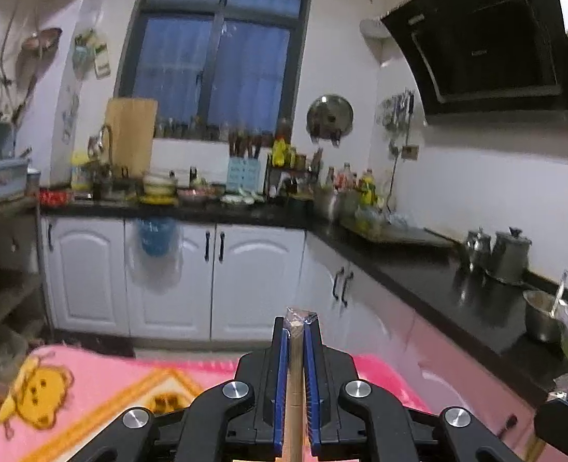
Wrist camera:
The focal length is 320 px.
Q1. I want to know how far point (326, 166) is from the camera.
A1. 197.3cm

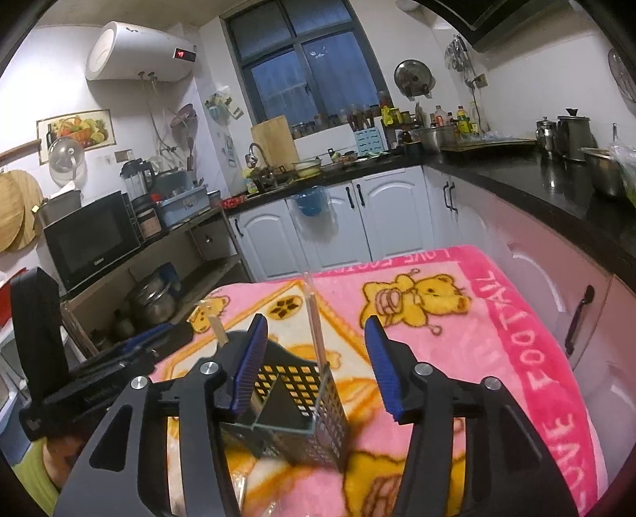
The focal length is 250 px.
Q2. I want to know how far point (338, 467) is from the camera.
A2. 19.2cm

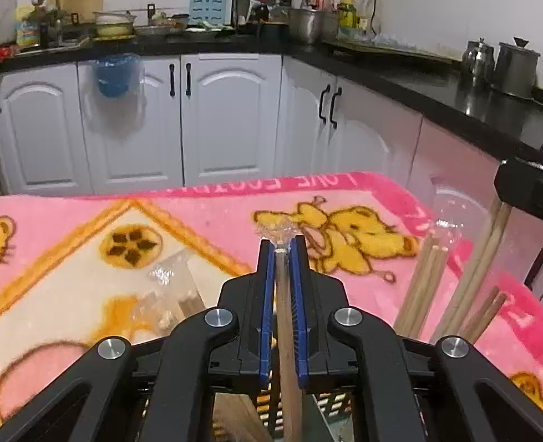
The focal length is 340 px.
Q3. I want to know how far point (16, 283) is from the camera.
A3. 34.1cm

